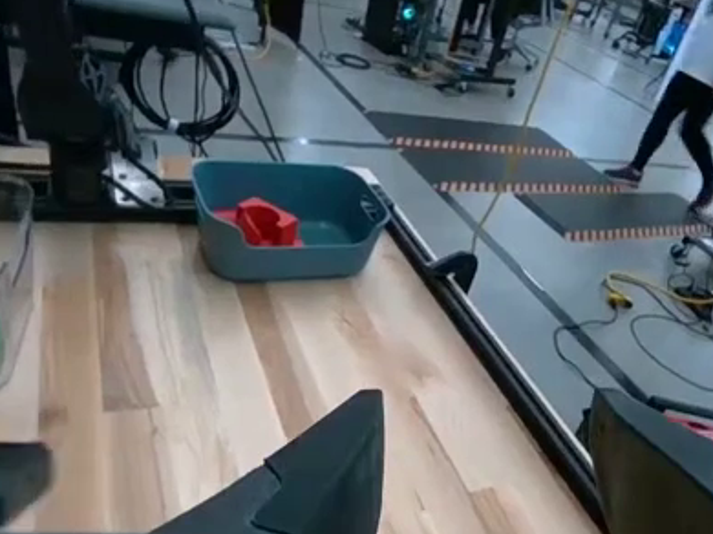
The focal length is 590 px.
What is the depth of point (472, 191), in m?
3.489
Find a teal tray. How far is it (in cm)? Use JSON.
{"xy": [319, 192], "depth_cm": 76.2}
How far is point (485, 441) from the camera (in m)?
0.548
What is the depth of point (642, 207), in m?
4.001
